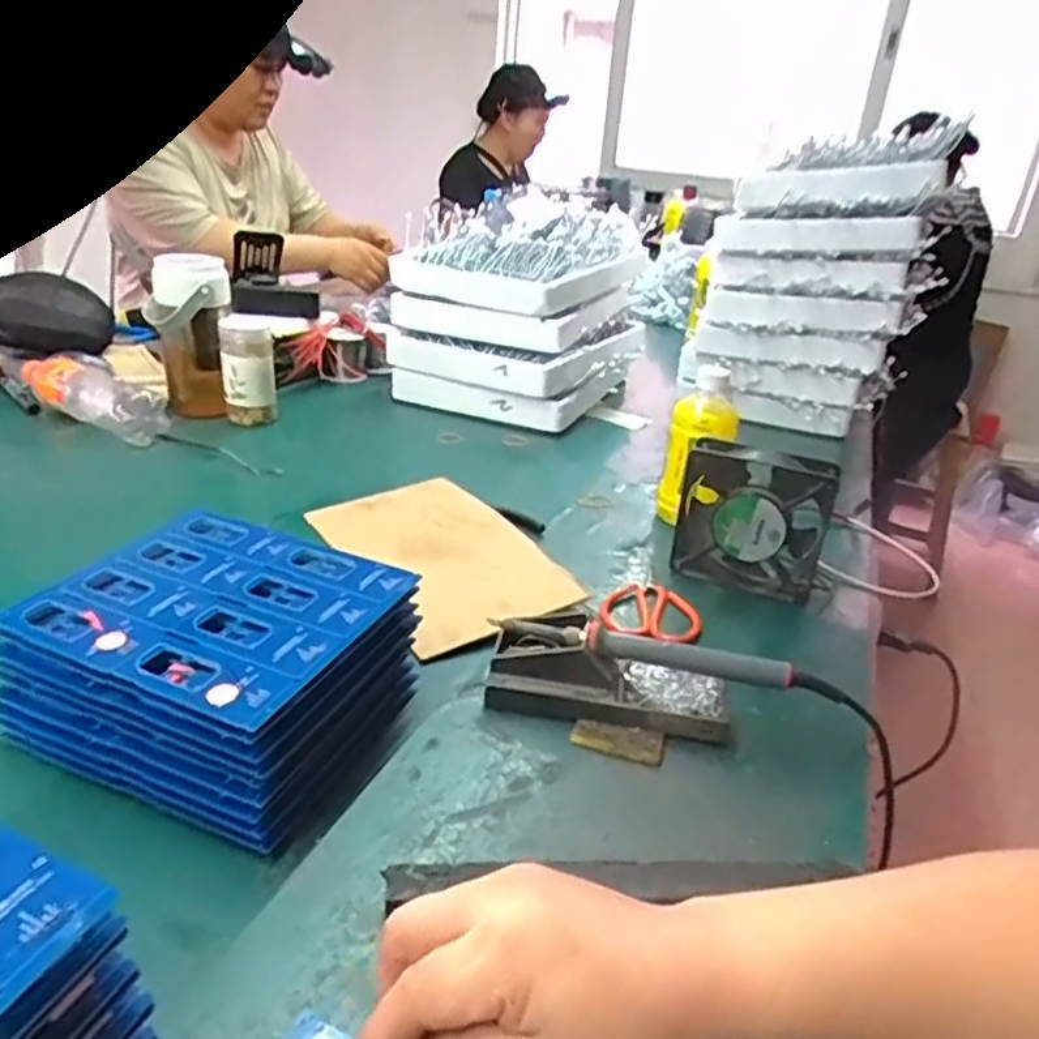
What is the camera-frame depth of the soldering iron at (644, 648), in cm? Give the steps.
Edge pixels: (501, 621), (793, 682)
Physical size across the line of sight ≈ 19.9 cm
Apparent size = sqrt((793 - 501)^2 + (682 - 621)^2) = 298 px
Focal length ≈ 780 px
Depth = focal length * physical size / apparent size = 780 * 19.9 / 298 = 52.1 cm
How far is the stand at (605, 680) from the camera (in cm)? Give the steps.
Edge pixels: (491, 657), (726, 693)
Physical size across the line of sight ≈ 15.8 cm
Apparent size = sqrt((726 - 491)^2 + (693 - 657)^2) = 238 px
Depth = focal length * physical size / apparent size = 780 * 15.8 / 238 = 51.8 cm
